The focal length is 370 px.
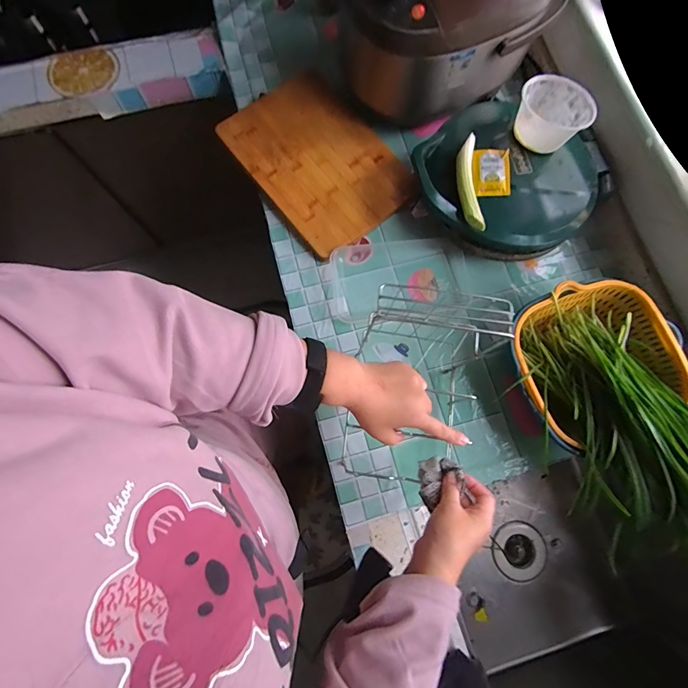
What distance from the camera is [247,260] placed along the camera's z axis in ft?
5.112

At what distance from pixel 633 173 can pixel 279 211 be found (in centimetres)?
61.1

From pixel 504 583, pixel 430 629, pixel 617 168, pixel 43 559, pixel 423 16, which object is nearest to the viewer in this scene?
pixel 43 559

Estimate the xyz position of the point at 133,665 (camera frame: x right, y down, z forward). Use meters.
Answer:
(-0.097, 0.147, 0.169)

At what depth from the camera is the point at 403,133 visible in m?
0.728

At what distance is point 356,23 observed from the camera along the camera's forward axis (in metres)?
0.610

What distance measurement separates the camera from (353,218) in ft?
2.209

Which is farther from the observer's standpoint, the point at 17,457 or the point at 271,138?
the point at 271,138

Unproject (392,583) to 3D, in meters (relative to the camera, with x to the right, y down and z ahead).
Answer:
(0.048, 0.238, 0.366)

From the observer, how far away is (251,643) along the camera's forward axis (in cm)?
20.4

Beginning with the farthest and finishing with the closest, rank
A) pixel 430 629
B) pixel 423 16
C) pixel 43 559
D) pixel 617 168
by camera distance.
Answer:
1. pixel 617 168
2. pixel 423 16
3. pixel 430 629
4. pixel 43 559

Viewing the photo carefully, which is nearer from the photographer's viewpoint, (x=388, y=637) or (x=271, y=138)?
(x=388, y=637)

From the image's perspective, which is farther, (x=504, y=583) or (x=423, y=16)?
(x=504, y=583)

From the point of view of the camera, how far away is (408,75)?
1.999 feet

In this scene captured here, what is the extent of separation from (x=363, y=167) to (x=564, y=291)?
41.6 centimetres

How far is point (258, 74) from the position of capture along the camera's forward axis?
2.551ft

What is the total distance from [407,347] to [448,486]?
25.6 centimetres

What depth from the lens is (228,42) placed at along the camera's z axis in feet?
2.606

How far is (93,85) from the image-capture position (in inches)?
31.31

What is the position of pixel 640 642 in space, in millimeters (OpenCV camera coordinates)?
(498, 500, 619)

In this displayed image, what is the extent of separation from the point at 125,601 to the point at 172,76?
0.954 meters

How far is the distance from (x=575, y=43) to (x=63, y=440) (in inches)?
37.71

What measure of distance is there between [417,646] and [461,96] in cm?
79.7
